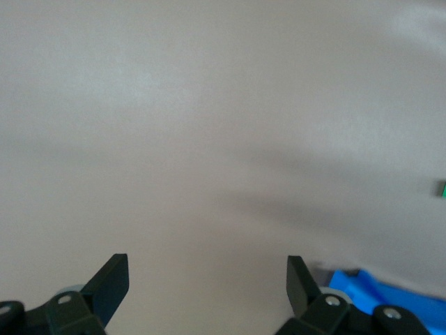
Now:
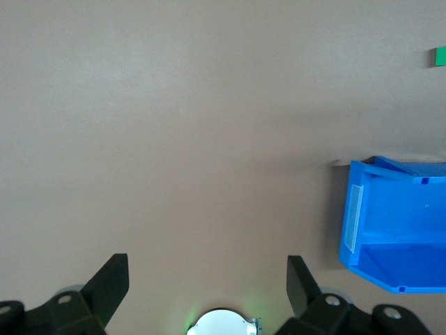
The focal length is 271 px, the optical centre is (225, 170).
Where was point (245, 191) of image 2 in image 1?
[212, 266]
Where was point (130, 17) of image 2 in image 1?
[145, 44]
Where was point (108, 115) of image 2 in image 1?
[83, 138]
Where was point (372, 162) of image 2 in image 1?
[355, 274]
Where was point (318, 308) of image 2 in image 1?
on the gripper
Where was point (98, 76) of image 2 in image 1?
[87, 93]
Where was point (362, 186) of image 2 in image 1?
hidden
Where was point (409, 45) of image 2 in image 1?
[422, 167]
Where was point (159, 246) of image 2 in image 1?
hidden
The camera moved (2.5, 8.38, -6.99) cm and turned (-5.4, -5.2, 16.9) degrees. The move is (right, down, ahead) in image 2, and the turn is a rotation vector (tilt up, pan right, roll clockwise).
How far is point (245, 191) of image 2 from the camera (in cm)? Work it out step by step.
Same point in image 1: (212, 266)
Lens distortion: small
Without the rotation = (212, 266) rotated by (5.4, 5.2, -16.9) degrees = (260, 235)
Disparity in y = 235 − 191 = 44 px
Pixels from centre = 235 − 170 = 65 px
Depth = (focal length × move down − pixels from centre × move ahead) / disparity = (271 × 8.38 − 65 × (-6.99)) / 44 = (2270.98 − (-454.35)) / 44 = 2725.33 / 44 = 61.9 cm
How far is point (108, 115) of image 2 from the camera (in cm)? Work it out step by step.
Same point in image 1: (83, 138)
Lens distortion: small
Without the rotation = (83, 138) rotated by (5.4, 5.2, -16.9) degrees = (105, 152)
Disparity in y = 152 − 115 = 37 px
Pixels from centre = 152 − 170 = -18 px
Depth = (focal length × move down − pixels from centre × move ahead) / disparity = (271 × 8.38 − (-18) × (-6.99)) / 37 = (2270.98 − 125.82) / 37 = 2145.16 / 37 = 58.0 cm
